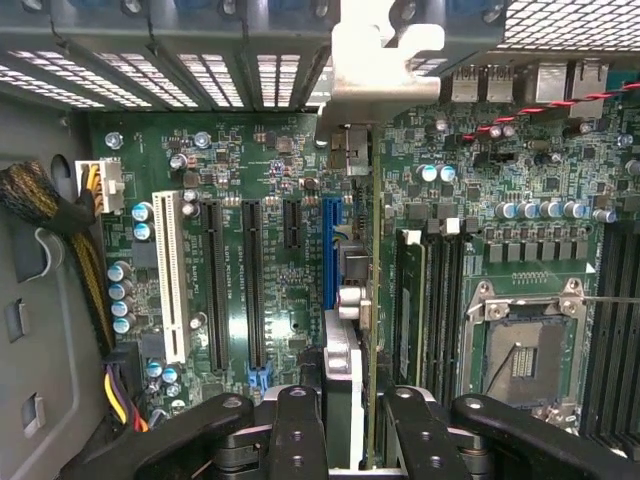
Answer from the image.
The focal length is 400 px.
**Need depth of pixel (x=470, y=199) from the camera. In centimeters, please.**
about 21 centimeters

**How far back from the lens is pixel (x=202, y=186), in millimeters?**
about 197 millimeters

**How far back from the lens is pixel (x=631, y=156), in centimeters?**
about 22 centimeters

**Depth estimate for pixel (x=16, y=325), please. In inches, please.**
about 6 inches

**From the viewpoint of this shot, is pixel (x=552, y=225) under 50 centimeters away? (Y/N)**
Y

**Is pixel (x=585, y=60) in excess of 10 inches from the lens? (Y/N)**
N

